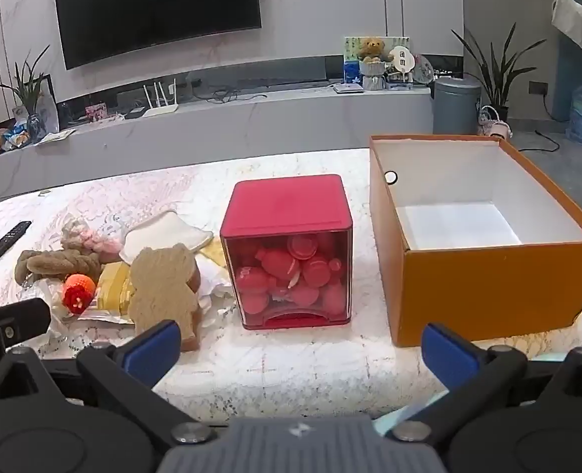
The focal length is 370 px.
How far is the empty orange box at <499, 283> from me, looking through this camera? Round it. 29 cm
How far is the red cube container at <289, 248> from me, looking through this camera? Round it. 34 cm
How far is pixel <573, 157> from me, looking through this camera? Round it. 169 cm
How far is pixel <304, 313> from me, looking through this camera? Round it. 37 cm
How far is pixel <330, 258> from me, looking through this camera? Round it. 35 cm
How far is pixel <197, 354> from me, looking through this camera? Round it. 36 cm
